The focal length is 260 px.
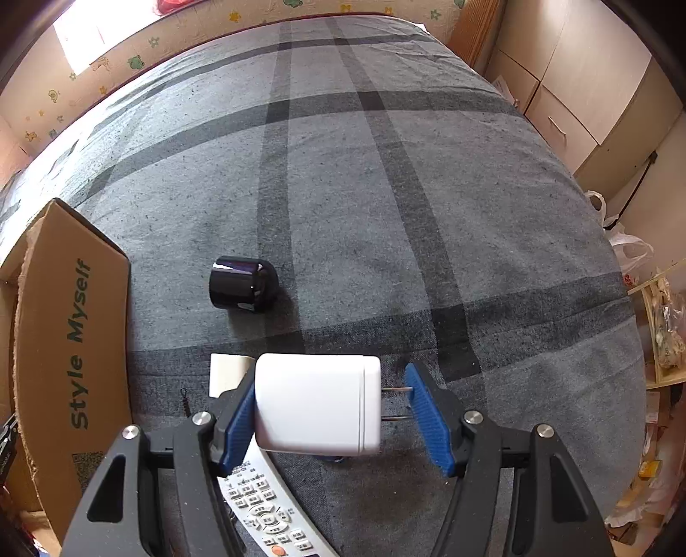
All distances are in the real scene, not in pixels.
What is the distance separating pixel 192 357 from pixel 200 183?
175 millimetres

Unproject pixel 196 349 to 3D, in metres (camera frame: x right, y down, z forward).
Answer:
(-0.106, 0.039, 0.174)

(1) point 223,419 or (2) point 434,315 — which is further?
(2) point 434,315

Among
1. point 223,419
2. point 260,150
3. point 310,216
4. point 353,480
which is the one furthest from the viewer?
point 260,150

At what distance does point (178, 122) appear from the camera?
0.918ft

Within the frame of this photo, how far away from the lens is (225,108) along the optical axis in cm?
27.6

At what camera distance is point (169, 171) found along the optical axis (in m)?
0.241

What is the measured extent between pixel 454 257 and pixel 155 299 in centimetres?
24.8

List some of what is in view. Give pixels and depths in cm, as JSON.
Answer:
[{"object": "grey plaid bed", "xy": [386, 192], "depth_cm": 20.8}, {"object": "white boxy plastic wall charger", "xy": [317, 408], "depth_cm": 9.1}]

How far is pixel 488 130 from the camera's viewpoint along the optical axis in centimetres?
23.4

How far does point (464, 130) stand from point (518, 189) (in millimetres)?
96

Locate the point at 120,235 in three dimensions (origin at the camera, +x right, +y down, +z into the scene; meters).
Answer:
(-0.243, -0.069, 0.214)

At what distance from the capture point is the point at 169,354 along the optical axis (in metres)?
0.173

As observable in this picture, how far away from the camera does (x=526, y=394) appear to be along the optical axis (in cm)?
14.5

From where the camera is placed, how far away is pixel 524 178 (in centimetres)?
20.6

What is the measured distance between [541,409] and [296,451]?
17.4 cm

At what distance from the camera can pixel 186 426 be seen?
68 millimetres

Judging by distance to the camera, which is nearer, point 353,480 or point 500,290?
point 353,480
